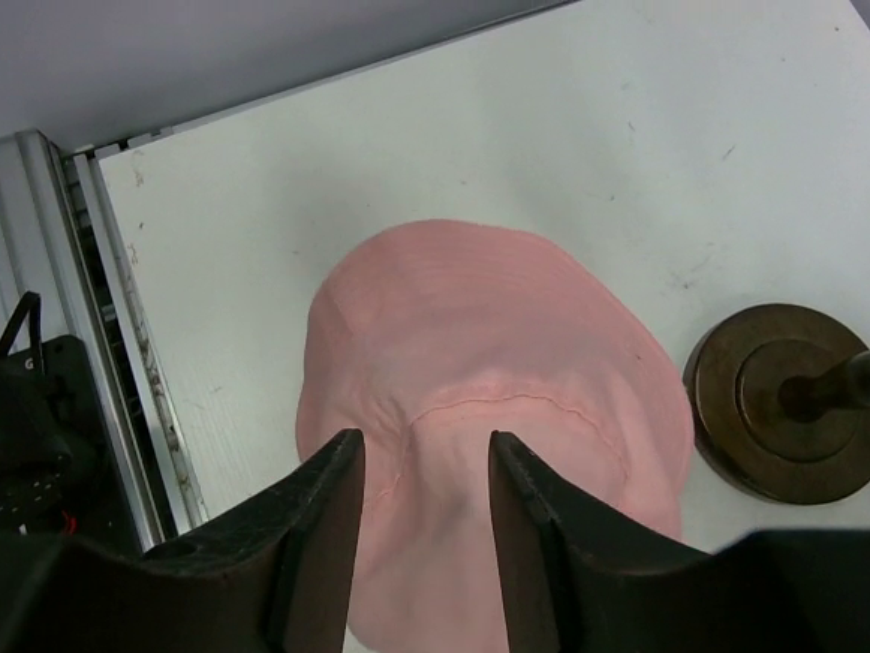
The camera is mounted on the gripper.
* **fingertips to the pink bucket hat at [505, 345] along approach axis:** 7.0 centimeters.
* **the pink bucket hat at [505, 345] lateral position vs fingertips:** 3.3 centimeters right.
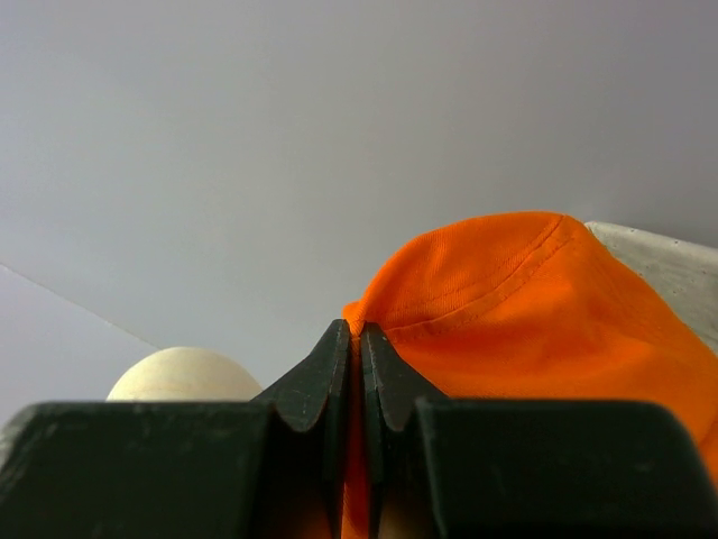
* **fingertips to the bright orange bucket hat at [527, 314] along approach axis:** 3.1 centimeters.
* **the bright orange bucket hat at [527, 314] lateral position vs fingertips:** 8.0 centimeters right.
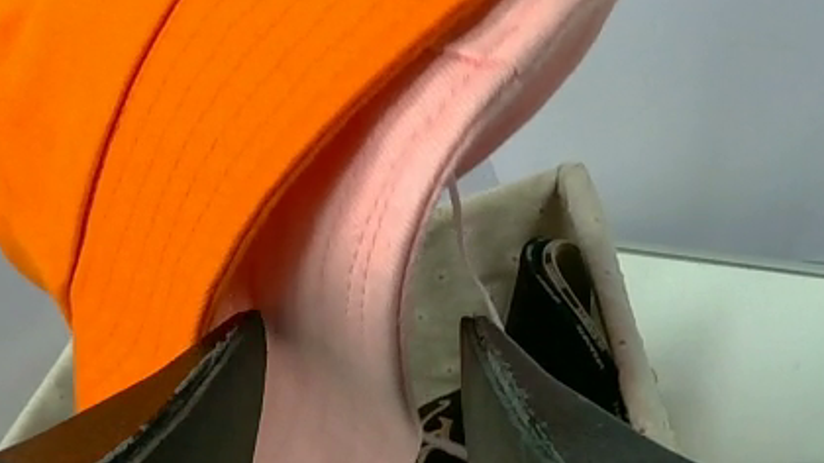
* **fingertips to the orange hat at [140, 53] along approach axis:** 4.3 centimeters.
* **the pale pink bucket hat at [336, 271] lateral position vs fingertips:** 0.5 centimeters left.
